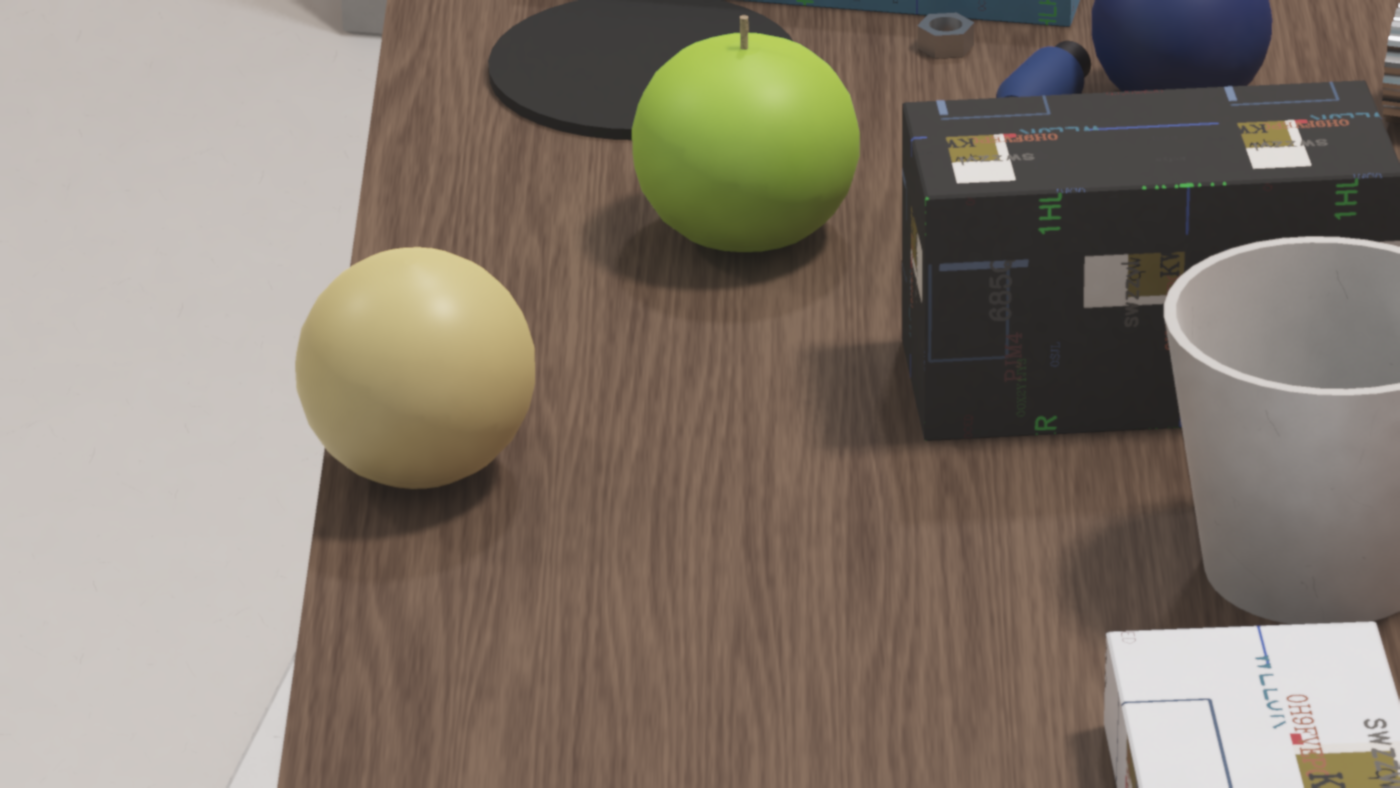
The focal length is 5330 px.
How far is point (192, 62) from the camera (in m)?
3.11
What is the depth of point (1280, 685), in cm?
133.9
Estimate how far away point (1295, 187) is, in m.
1.47
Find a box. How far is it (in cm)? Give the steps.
Location: (1106, 236)
Opposite edges: (1143, 91), (1159, 428)
Size in the image = √((1159 - 1143)² + (428 - 91)²) = 337 px
Real size ≈ 9.6 cm
Depth = focal length × real size / size in the image = 5330 × 9.6 / 337 = 151.8 cm
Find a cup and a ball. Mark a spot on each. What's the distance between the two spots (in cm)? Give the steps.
Cup: pixel (1289, 448), depth ≈ 138.1 cm
Ball: pixel (415, 368), depth ≈ 144.6 cm
Gap in the image plane ≈ 23.1 cm
Depth gap = 144.6 - 138.1 = 6.5 cm
Straight-line distance = √(gap in the image plane² + depth gap²) = √(23.1² + 6.5²) = 24.0 cm
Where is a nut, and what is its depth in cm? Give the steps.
Location: (945, 35)
Opposite edges: (917, 36), (973, 36)
Size in the image = 973 - 917 = 56 px
Real size ≈ 1.8 cm
Depth = focal length × real size / size in the image = 5330 × 1.8 / 56 = 171.3 cm
